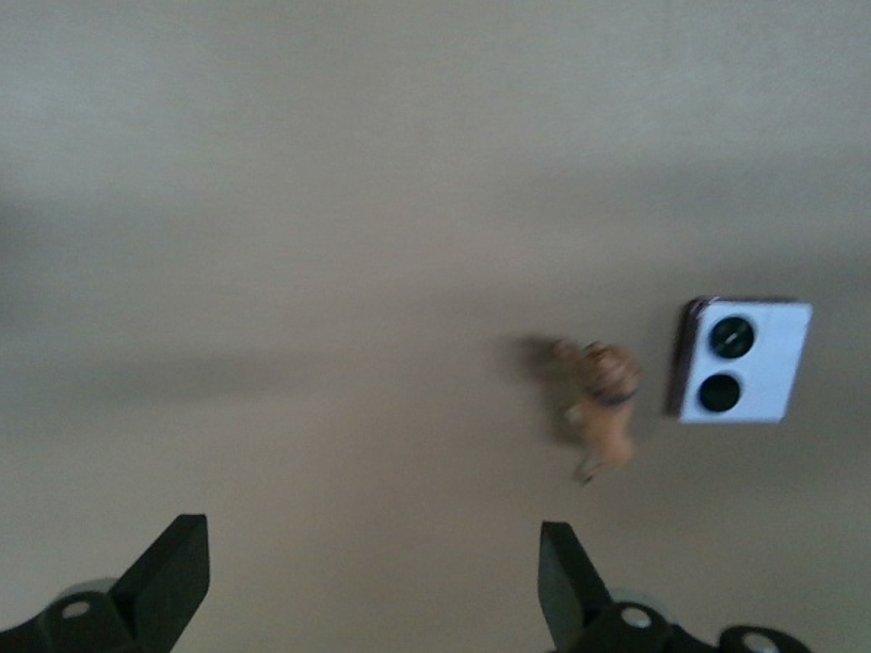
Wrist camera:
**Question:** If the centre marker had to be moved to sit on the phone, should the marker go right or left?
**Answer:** right

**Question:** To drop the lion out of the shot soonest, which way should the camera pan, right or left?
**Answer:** left

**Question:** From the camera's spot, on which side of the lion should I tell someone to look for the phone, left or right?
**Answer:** right

